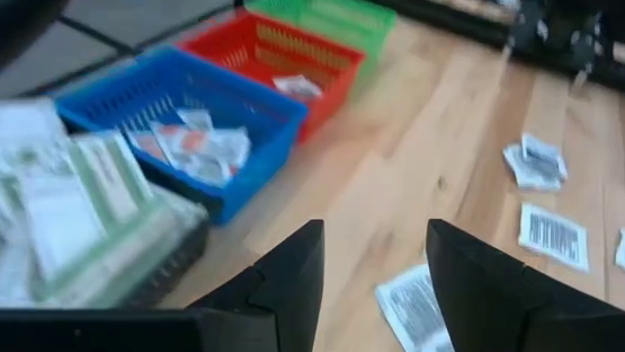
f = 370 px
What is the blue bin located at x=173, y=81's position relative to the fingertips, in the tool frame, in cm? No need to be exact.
17 cm to the left, 2 cm up, 25 cm forward.
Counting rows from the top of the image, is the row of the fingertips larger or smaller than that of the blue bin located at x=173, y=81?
Larger.
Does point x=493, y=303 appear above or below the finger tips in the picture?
Below.
